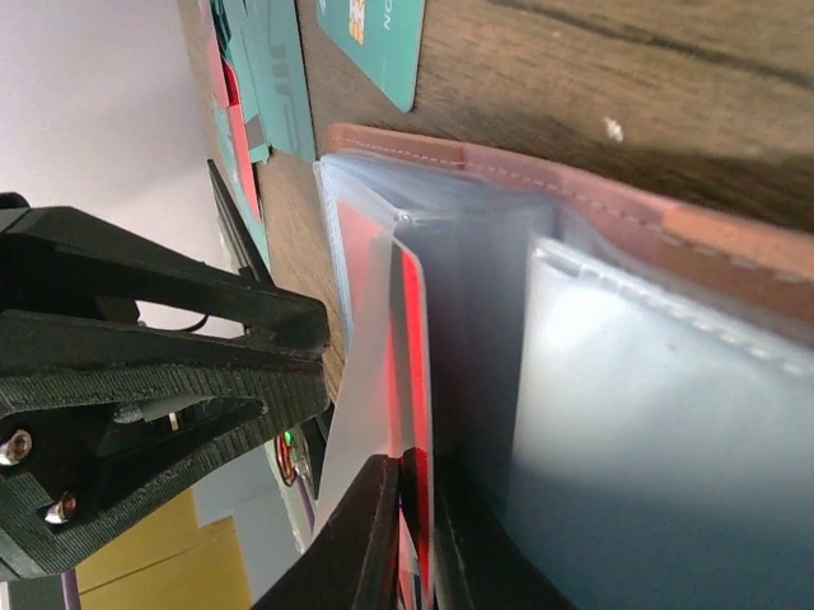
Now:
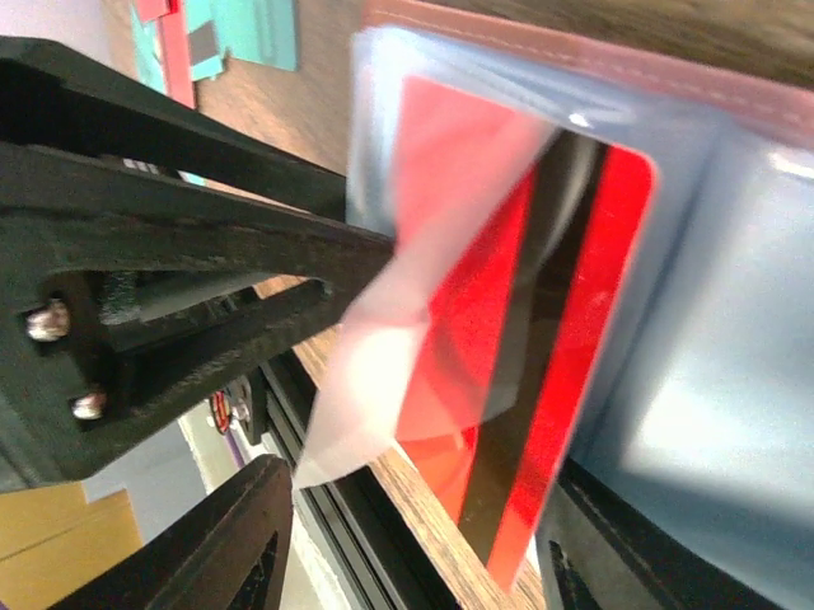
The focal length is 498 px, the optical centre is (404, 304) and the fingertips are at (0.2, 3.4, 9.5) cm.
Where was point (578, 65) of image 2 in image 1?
[466, 169]
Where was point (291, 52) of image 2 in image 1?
[311, 147]
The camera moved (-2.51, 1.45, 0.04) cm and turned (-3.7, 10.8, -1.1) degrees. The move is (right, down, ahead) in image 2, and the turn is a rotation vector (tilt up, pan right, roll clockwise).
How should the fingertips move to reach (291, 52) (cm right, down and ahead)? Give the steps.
Match in image 1: (311, 147)
Lens distortion: small
With the camera's turn undone = (311, 147) rotated by (3.7, -10.8, 1.1) degrees = (209, 98)
Parallax in x = 209 - 291 = -82 px
Pixels from centre = 209 - 404 = -195 px
Depth = (focal length * move right - pixels from centre * move ahead) / parallax = (498 * (-2.51) - (-195) * 0.04) / (-82) = (-1249.98 - (-7.8)) / (-82) = -1242.18 / (-82) = 15.1 cm
Right of the camera = (x - centre x) * depth / focal length = (291 - 404) * 15.1 / 498 = -3.4 cm
Down from the camera = (y - centre y) * depth / focal length = (52 - 304) * 15.1 / 498 = -7.6 cm
From the fingertips = (right, down, depth) - fingertips = (-3.4, -7.6, 15.1) - (0.2, 3.4, 9.5) = (-3.6, -11.0, 5.6) cm
Would the fingertips close on that exact spot? no
